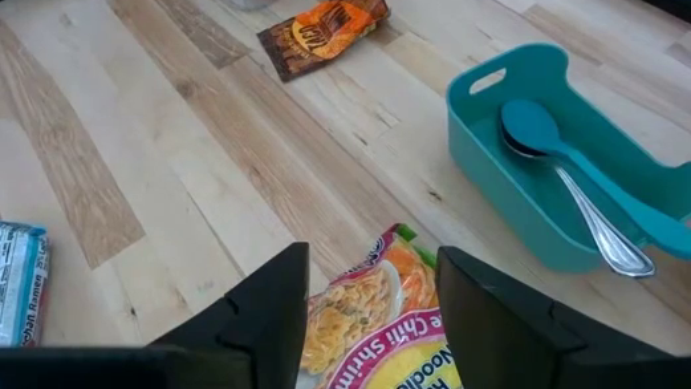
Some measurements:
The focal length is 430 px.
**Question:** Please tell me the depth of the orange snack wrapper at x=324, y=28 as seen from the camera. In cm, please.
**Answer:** roughly 42.4 cm

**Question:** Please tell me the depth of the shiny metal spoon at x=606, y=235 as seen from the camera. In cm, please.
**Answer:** roughly 23.7 cm

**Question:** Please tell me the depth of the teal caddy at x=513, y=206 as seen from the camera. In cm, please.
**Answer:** roughly 27.7 cm

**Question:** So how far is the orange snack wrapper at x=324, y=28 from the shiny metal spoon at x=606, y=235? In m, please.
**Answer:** roughly 0.307 m

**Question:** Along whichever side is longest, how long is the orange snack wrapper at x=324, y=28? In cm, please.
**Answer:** roughly 12.1 cm

